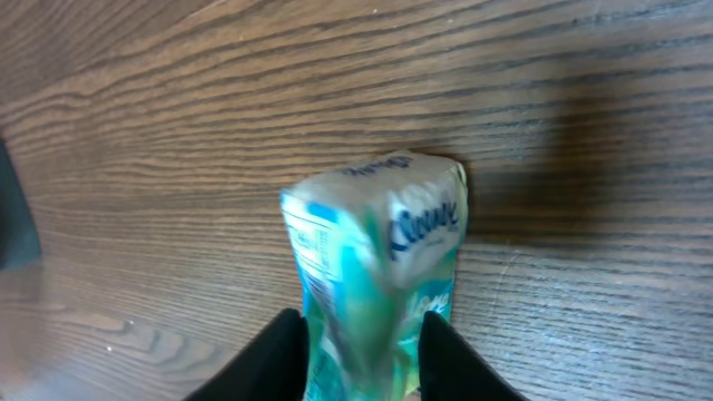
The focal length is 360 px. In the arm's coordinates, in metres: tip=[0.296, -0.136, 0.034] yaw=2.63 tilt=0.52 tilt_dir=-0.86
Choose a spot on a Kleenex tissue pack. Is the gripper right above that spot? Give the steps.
Kleenex tissue pack: pixel (374, 213)
Going straight down, the gripper lands at: (353, 329)
Offset right in the image ≈ 0.009 m
Offset up in the image ≈ 0.036 m
Image right, in the arm's axes = (cos(yaw), sin(yaw)) = (cos(2.63), sin(2.63)) = (-0.872, 0.490)
Image up, in the arm's axes = (-sin(yaw), cos(yaw)) = (-0.490, -0.872)
Move = offset right × image right + offset up × image up = 0.009 × (-0.872, 0.490) + 0.036 × (-0.490, -0.872) = (-0.025, -0.027) m
Goal = tip + move = (0.296, -0.136) + (-0.025, -0.027) = (0.271, -0.163) m
Distance to move = √((-0.025)² + (-0.027)²) = 0.037 m
Lined up (within 0.02 m)? 0.037 ≥ 0.02, so no
